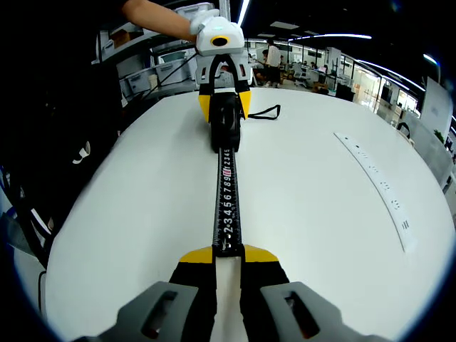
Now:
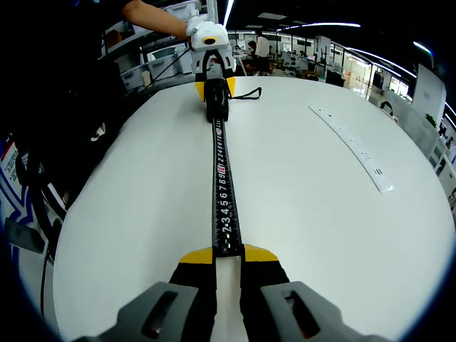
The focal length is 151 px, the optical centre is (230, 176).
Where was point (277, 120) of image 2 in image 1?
[299, 152]
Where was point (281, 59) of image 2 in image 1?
[291, 70]
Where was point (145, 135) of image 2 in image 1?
[137, 159]
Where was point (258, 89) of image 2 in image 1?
[277, 107]
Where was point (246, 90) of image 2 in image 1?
[262, 107]
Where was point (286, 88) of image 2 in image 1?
[304, 105]
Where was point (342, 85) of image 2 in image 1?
[352, 99]
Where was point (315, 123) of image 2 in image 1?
[341, 157]
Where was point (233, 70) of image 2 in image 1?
[248, 82]
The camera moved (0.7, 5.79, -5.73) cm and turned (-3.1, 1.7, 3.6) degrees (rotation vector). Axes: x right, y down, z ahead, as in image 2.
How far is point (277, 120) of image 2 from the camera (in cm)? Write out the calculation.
Same point in image 1: (299, 152)
Lens distortion: too large to triangulate
Depth by eye ~ 29.0 cm
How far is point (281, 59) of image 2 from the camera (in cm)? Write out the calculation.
Same point in image 1: (291, 70)
Lens distortion: too large to triangulate
Depth by eye ~ 390.6 cm
